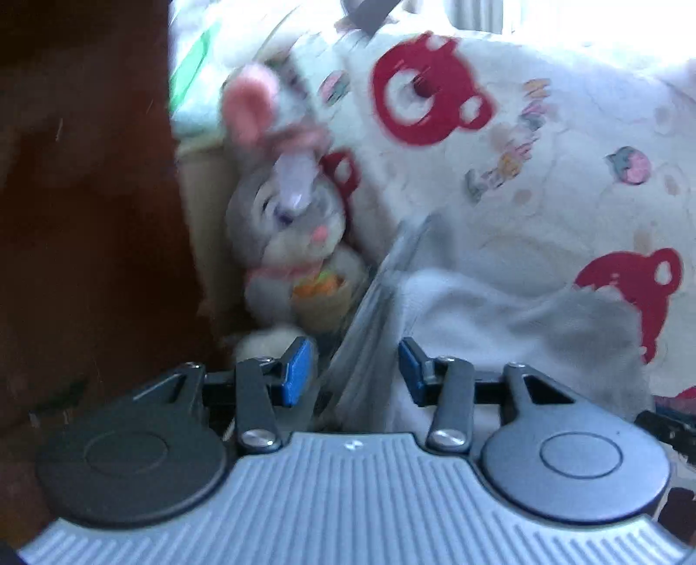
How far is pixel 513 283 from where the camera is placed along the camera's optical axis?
0.49 meters

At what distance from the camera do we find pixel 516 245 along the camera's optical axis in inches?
18.65

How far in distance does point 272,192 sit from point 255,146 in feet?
0.24

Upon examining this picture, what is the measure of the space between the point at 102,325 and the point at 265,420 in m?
0.19

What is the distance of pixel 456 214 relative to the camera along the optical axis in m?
0.52

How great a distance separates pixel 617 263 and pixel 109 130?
60.4cm

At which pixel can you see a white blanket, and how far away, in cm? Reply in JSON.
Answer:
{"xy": [544, 143], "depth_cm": 40.2}

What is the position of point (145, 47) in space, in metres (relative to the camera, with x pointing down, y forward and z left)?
(-0.132, 0.127, 0.123)

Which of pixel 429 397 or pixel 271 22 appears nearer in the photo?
pixel 429 397

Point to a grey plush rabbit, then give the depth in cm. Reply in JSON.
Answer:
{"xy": [292, 234], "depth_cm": 44.7}

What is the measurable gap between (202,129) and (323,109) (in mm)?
232

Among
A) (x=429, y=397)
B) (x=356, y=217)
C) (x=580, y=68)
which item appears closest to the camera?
(x=429, y=397)

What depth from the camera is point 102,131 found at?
0.13m

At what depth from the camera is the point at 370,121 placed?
53.1cm

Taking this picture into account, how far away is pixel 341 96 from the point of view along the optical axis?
1.753 ft

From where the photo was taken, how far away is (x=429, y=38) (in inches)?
18.04

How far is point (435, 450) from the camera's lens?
6.0 cm

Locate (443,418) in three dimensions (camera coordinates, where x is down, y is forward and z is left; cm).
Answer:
(3.4, 6.8, -2.1)

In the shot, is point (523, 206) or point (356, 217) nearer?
point (523, 206)
